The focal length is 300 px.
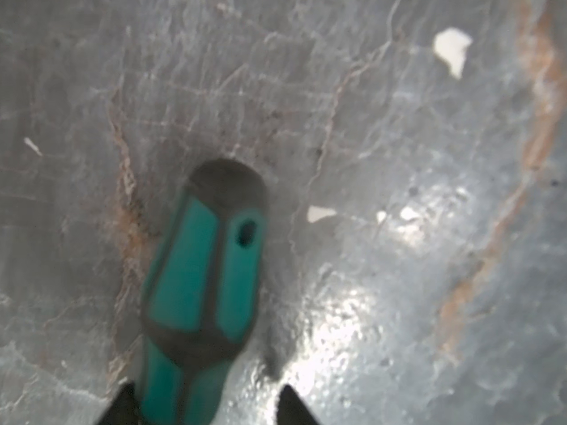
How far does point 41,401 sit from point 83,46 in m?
0.118

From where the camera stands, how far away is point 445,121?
9.1 centimetres

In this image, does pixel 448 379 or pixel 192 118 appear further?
pixel 448 379

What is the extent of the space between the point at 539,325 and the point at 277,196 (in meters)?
0.086

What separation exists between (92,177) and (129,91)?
2.6 centimetres

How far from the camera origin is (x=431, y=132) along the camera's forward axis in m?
0.091

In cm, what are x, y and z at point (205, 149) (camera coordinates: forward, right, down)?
(8.4, -2.3, -1.7)

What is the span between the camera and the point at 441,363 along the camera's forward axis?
107 millimetres

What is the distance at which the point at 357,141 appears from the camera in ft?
0.291

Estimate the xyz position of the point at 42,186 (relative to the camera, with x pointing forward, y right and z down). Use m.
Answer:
(0.080, -0.074, -0.008)

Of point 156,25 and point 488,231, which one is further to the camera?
point 488,231

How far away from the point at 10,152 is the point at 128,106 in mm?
40

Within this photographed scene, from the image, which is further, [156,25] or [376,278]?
[376,278]

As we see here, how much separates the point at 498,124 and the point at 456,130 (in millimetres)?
10

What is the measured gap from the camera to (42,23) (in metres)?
0.071

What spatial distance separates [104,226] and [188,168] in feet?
0.105

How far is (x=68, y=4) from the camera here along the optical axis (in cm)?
7.1

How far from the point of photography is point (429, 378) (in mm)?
108

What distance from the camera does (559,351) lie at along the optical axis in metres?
0.110

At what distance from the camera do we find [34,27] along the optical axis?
0.233 feet

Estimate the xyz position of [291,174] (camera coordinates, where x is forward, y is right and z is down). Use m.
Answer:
(0.088, 0.001, -0.010)
